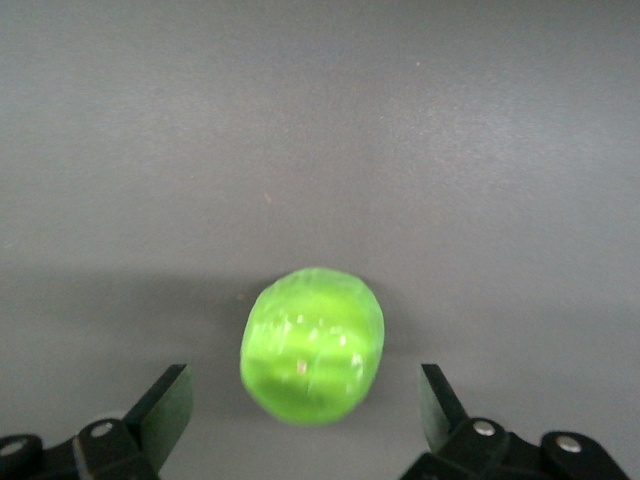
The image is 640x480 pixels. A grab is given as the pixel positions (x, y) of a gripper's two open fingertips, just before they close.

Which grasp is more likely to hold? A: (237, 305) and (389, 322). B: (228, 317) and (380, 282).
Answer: A

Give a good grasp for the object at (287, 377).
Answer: [[226, 320], [398, 353]]

